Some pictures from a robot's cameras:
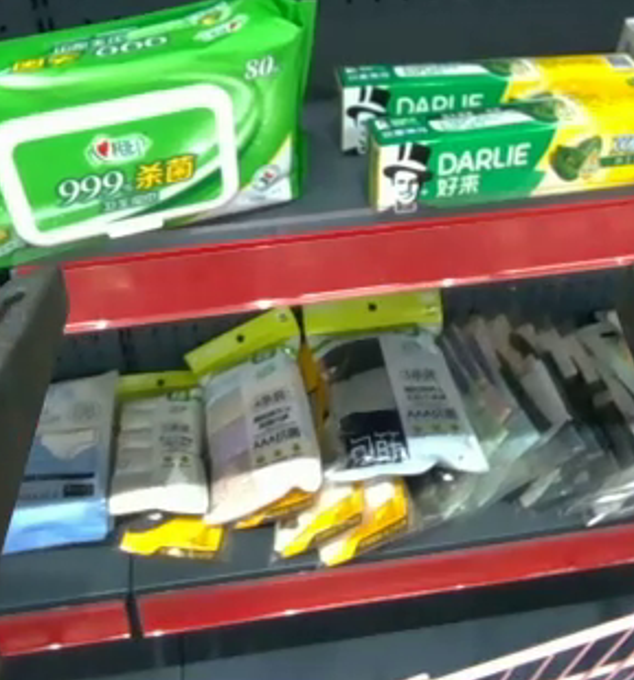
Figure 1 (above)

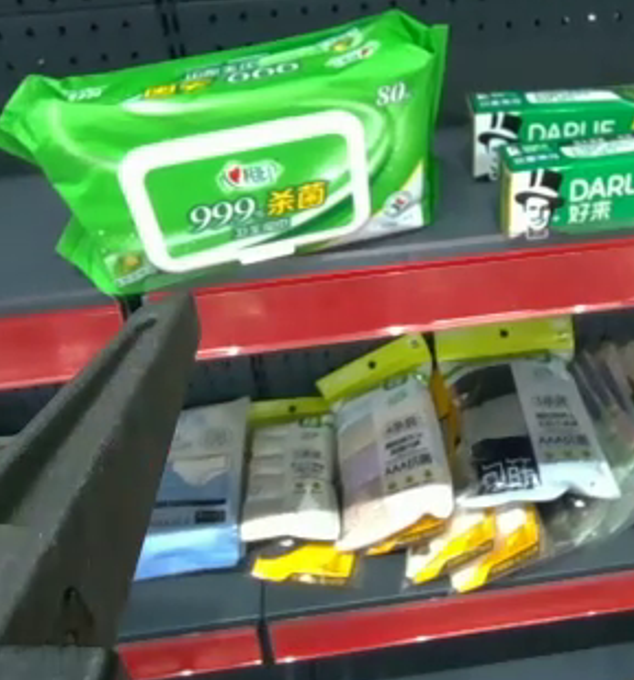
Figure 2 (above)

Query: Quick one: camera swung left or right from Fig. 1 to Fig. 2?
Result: left
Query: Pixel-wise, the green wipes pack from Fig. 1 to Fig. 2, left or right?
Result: right
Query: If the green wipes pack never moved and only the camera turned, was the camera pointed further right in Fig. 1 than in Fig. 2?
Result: yes
